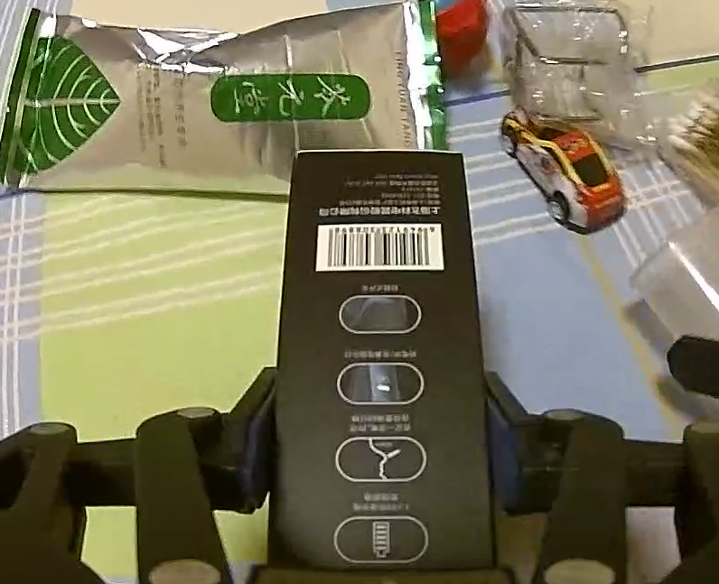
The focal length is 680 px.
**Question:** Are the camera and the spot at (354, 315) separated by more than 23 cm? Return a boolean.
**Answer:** False

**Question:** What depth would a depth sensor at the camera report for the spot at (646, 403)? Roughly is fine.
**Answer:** 22 cm.

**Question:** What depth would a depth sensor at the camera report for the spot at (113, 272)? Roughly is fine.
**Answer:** 26 cm.

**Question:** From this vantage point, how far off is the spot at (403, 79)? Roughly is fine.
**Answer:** 26 cm.

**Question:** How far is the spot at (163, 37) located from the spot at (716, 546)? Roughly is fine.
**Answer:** 28 cm.

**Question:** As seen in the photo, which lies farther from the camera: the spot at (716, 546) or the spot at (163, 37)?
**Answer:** The spot at (163, 37).

